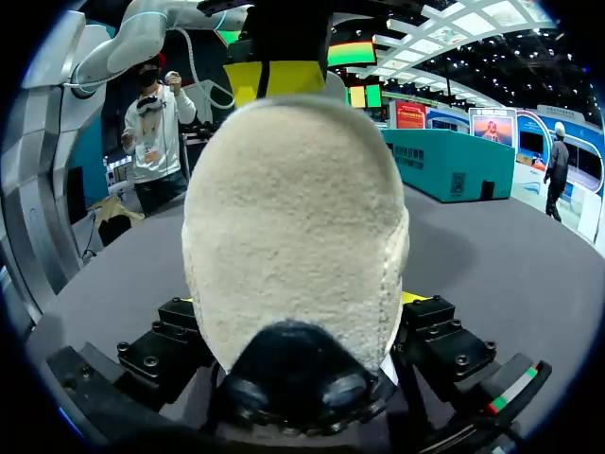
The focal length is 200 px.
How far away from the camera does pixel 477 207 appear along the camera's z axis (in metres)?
0.29

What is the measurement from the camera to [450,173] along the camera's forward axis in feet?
0.98

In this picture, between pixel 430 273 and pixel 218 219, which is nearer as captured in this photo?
pixel 218 219

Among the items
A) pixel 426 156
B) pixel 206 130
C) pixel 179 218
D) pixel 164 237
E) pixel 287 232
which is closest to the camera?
pixel 287 232

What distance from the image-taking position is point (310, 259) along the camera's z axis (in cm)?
5.0

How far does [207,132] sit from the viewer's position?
1910 mm

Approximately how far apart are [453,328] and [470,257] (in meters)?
0.16

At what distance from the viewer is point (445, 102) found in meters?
4.98

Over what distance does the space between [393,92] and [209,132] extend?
6.15 m

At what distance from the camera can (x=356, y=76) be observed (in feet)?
17.35

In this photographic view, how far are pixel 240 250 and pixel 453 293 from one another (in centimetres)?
16.8

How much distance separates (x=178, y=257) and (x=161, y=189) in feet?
3.92

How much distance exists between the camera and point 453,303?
116mm

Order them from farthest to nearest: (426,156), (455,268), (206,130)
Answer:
(206,130) > (426,156) > (455,268)

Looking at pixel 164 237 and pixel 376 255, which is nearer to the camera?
pixel 376 255

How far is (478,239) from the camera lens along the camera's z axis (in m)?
0.19

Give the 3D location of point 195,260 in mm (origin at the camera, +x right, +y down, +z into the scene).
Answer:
(-34, 13, 54)

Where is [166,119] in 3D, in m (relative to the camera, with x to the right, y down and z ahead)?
(-0.899, -0.628, 0.940)

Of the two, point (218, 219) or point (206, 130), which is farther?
point (206, 130)

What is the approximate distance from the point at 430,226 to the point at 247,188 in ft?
0.88

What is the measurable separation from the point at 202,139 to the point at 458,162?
88.23 inches

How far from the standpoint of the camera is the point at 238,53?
2.55 inches

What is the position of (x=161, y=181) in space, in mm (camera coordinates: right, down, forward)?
(-944, -236, 1035)
